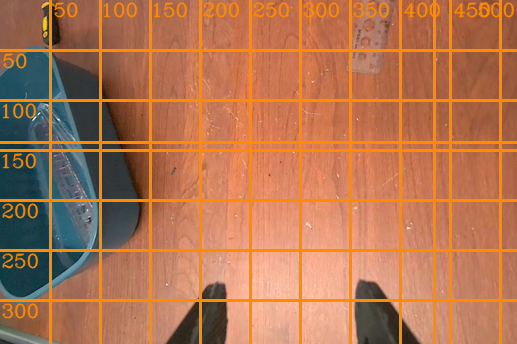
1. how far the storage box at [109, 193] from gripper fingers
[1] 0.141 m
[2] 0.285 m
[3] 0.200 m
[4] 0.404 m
[2]
